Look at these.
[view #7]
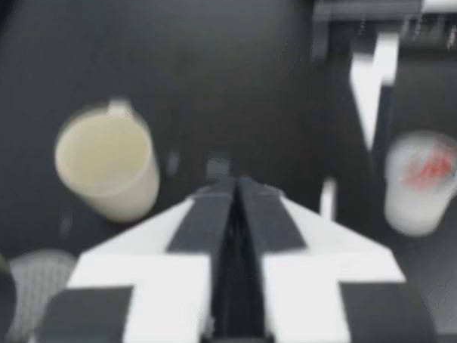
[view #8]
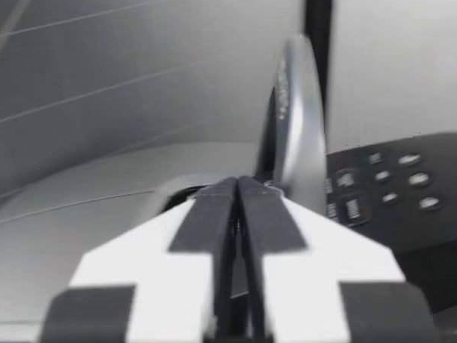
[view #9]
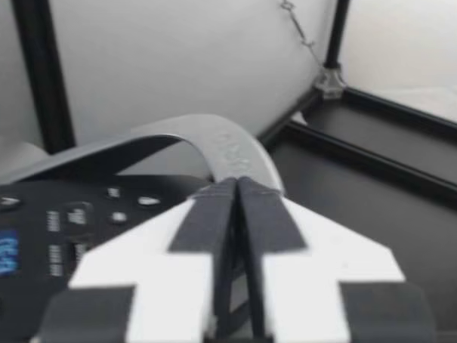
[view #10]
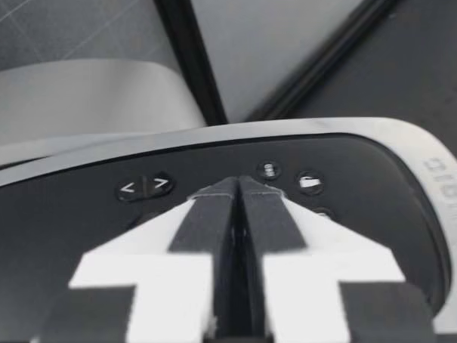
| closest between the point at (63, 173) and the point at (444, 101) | The point at (63, 173) |
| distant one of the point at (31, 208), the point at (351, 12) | The point at (351, 12) |
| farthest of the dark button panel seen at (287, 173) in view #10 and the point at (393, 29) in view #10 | The point at (393, 29) in view #10 |
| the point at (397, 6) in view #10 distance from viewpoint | 0.549 m |
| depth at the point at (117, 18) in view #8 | 0.296 m |
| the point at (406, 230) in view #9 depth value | 0.556 m |
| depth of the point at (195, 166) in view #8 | 0.301 m |
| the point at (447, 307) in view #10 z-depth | 0.155 m |
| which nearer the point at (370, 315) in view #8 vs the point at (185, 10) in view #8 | The point at (370, 315) in view #8 |
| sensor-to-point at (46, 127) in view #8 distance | 0.303 m |
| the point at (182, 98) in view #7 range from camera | 0.460 m |
